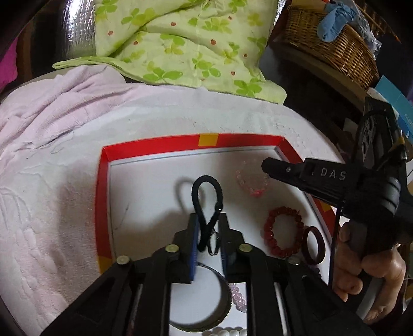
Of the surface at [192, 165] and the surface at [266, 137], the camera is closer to the surface at [192, 165].
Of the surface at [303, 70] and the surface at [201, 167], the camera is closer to the surface at [201, 167].
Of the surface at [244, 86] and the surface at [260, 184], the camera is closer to the surface at [260, 184].
